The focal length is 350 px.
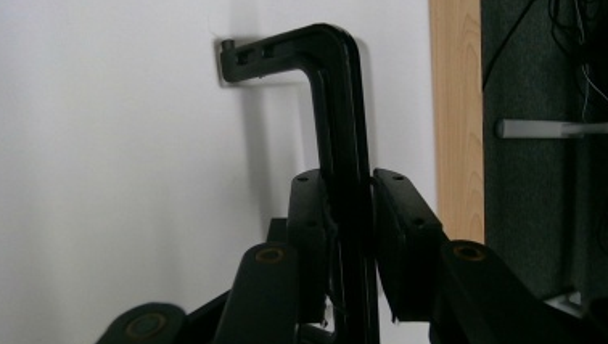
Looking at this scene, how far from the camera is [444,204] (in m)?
0.362

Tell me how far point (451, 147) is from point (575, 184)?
148.0 cm

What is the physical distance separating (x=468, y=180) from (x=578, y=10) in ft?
4.964

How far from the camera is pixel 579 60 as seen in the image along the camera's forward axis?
1381 mm

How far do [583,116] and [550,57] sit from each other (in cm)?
31.8

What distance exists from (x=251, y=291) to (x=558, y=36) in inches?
67.87

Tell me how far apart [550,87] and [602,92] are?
27.5cm

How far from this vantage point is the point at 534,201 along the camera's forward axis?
4.445 ft

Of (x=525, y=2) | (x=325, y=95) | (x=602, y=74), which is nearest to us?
(x=325, y=95)

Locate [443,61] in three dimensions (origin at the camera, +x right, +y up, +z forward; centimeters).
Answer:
(14.1, 11.1, 34.7)

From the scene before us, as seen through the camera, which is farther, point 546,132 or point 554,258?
point 554,258

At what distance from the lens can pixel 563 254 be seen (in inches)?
57.18

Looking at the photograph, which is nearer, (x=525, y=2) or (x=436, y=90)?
(x=436, y=90)

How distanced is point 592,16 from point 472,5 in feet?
4.994

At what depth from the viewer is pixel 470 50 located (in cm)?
36.1

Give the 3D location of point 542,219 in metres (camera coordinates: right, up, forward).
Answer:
(0.977, -0.194, 1.383)

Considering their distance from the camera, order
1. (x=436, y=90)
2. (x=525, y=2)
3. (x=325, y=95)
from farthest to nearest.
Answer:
1. (x=525, y=2)
2. (x=436, y=90)
3. (x=325, y=95)

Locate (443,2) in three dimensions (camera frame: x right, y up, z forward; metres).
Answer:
(0.138, 0.169, 0.341)

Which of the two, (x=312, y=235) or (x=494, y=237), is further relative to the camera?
(x=494, y=237)

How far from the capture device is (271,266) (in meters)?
0.068

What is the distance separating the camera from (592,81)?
139.1cm

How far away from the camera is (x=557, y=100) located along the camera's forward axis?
136.2 centimetres

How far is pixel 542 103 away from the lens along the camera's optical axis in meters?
1.331
